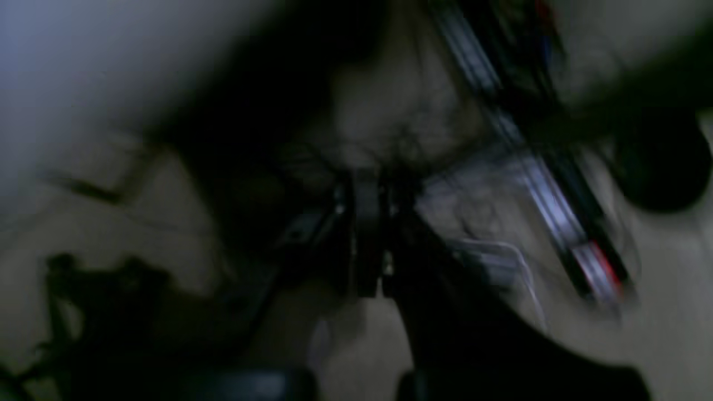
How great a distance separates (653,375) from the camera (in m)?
0.618

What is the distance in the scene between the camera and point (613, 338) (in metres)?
0.635

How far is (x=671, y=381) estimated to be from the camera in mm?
610
